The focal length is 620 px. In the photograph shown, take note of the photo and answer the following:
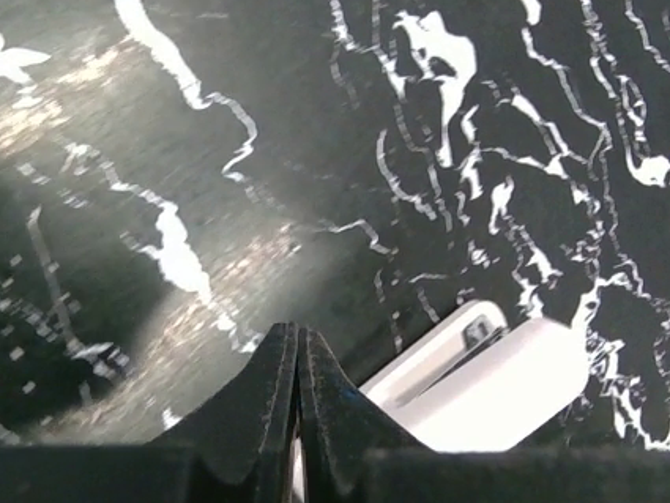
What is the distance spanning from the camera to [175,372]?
19.2cm

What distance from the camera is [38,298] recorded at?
6.67 inches

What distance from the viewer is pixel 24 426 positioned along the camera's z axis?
17.0 centimetres

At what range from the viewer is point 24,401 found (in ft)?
0.56

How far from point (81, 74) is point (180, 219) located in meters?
0.05

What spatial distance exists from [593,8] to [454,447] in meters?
0.20

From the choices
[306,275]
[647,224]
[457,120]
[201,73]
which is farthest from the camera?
[647,224]

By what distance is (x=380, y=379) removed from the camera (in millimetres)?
224

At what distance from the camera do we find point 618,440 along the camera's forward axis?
1.041ft

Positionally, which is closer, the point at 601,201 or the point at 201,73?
the point at 201,73

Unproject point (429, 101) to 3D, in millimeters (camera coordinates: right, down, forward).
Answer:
(35, -56, 235)

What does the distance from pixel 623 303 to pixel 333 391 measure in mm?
253

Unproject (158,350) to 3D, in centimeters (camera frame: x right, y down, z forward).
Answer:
(-5.5, 3.1, 18.9)

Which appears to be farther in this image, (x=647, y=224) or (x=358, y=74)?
(x=647, y=224)

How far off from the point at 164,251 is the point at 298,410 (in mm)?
105

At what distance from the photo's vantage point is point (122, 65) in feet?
0.58

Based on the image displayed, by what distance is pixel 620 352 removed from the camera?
310 mm

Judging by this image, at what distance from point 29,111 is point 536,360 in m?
0.17

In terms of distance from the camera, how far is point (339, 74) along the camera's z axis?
0.701ft

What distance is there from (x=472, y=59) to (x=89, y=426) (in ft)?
0.62

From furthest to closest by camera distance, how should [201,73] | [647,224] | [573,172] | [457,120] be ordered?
[647,224] > [573,172] > [457,120] > [201,73]

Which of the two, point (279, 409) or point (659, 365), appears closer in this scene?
point (279, 409)

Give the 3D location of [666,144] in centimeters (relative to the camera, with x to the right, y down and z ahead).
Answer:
(16.4, -5.3, 31.4)
